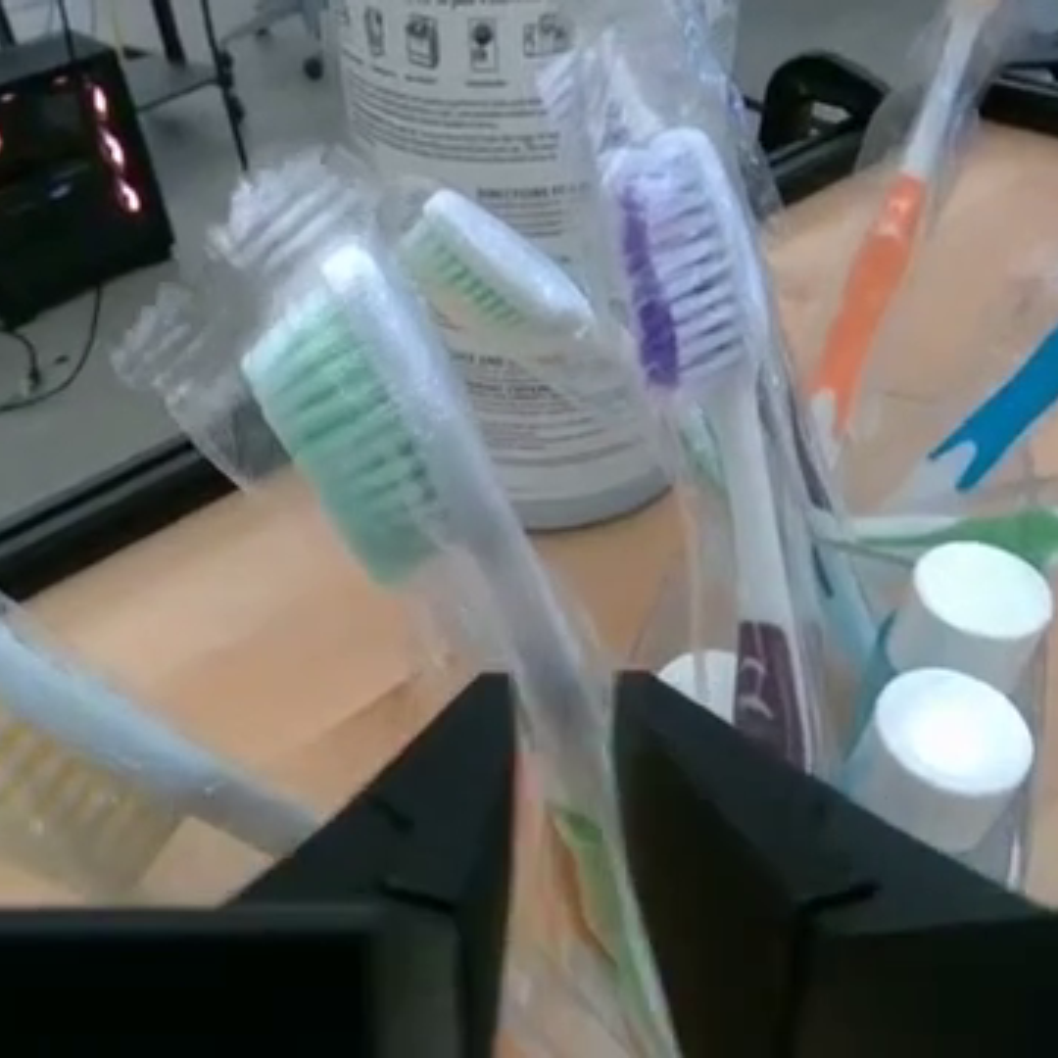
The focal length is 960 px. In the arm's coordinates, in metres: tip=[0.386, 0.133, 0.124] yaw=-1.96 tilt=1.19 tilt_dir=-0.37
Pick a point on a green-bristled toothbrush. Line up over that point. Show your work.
Green-bristled toothbrush: at (374, 442)
Going straight down, the gripper lands: below the image
Offset right in the image ≈ -0.021 m
Offset up in the image ≈ 0.022 m
Image right, in the arm's axes = (cos(yaw), sin(yaw)) = (cos(-1.96), sin(-1.96)) = (-0.379, -0.925)
Image up, in the arm's axes = (-sin(yaw), cos(yaw)) = (0.925, -0.379)
Move = offset right * image right + offset up * image up = -0.021 * (-0.379, -0.925) + 0.022 * (0.925, -0.379) = (0.028, 0.011) m
Goal = tip + move = (0.386, 0.133) + (0.028, 0.011) = (0.414, 0.144) m
Length of the move = sqrt(0.028^2 + 0.011^2) = 0.030 m
Lined up before moving (within 0.02 m)? 0.030 >= 0.02, so no
